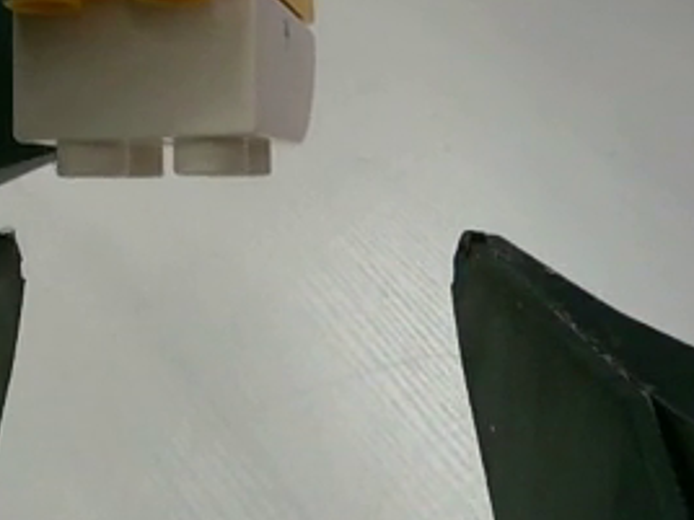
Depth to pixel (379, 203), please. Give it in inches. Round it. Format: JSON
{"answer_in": 19}
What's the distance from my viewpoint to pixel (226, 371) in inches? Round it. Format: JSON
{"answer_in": 18}
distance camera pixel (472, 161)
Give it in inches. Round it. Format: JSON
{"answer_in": 19}
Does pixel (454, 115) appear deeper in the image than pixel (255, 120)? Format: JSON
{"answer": true}
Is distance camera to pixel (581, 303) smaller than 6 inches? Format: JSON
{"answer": true}
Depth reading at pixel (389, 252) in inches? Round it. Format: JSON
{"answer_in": 18}
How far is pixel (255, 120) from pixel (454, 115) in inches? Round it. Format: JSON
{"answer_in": 15}
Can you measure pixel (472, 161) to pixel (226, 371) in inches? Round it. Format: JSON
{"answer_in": 6}
